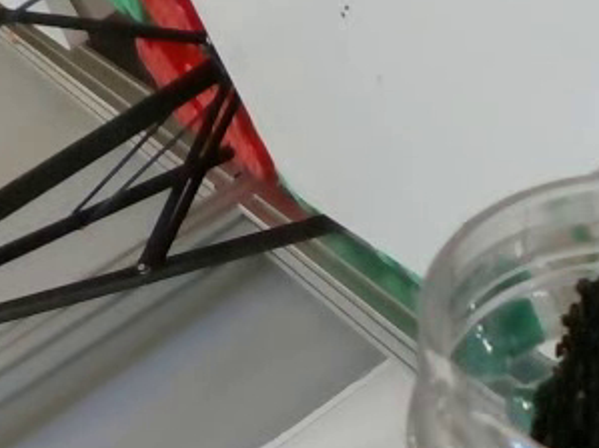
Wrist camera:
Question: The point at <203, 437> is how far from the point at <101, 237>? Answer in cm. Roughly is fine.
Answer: roughly 40 centimeters

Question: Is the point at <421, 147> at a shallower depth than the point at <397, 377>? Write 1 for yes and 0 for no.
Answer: 1

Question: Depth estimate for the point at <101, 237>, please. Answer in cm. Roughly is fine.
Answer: roughly 142 centimeters

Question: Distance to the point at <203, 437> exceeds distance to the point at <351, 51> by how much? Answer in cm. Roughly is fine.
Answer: roughly 45 centimeters

